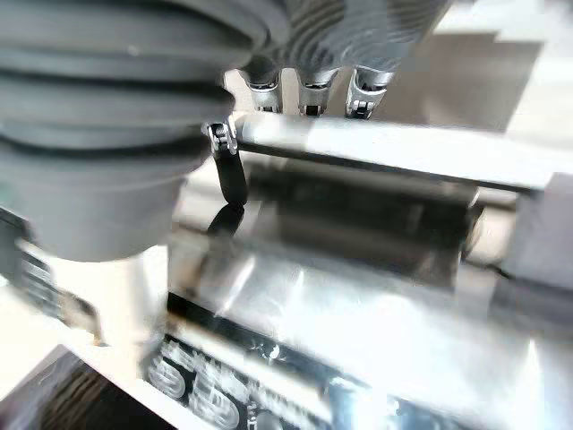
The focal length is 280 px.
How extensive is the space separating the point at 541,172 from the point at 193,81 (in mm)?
128

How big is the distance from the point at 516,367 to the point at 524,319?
0.061 feet

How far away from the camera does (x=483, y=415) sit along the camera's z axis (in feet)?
0.33

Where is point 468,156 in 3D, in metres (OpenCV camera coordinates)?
(0.077, -0.028, 0.111)

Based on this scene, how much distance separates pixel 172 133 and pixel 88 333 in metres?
0.12

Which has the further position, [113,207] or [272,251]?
[272,251]

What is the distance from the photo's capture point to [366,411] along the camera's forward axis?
0.12m

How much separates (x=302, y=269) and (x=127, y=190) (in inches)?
3.37

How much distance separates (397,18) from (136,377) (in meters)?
0.19

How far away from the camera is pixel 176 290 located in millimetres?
141

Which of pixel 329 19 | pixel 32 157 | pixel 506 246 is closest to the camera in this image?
pixel 32 157

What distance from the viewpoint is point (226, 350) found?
0.14m

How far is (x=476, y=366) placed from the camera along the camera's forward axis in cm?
10.1

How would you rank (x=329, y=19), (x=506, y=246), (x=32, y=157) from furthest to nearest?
(x=506, y=246) > (x=329, y=19) > (x=32, y=157)

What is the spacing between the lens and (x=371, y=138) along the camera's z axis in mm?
125

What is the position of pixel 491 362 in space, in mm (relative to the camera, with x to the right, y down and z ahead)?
(78, 48, 101)

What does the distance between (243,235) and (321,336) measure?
62 millimetres

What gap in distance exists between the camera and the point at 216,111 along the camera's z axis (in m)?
0.07

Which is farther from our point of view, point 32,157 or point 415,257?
point 415,257

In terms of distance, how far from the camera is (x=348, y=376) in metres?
0.11

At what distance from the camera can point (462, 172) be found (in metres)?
0.12

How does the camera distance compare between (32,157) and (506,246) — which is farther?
(506,246)

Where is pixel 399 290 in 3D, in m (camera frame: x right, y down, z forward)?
(0.053, 0.026, 0.119)
